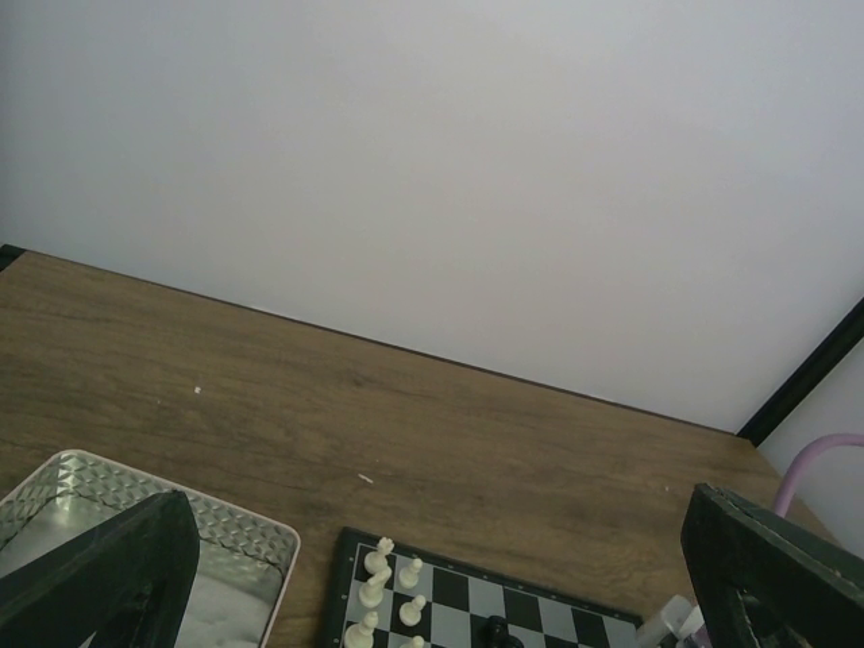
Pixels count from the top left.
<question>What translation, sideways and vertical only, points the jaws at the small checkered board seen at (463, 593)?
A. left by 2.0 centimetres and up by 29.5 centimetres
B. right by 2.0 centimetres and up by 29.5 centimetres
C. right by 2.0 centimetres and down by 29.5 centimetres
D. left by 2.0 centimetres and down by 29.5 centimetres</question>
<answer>C</answer>
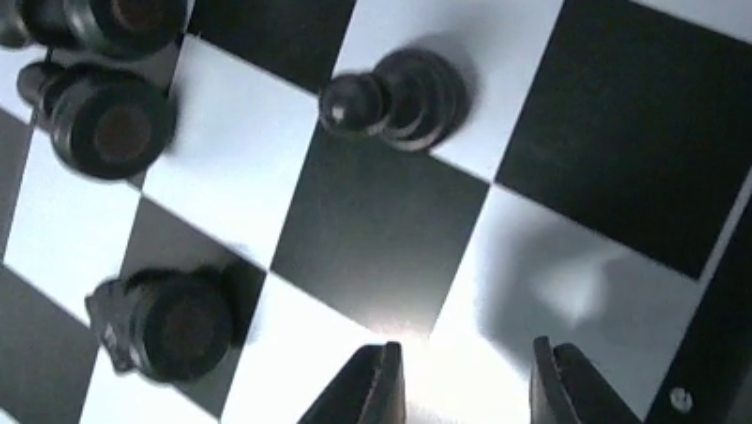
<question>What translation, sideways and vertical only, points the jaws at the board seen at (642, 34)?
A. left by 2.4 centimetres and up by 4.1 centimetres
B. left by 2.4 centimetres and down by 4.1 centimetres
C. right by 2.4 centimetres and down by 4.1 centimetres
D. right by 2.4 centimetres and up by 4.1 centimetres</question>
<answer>D</answer>
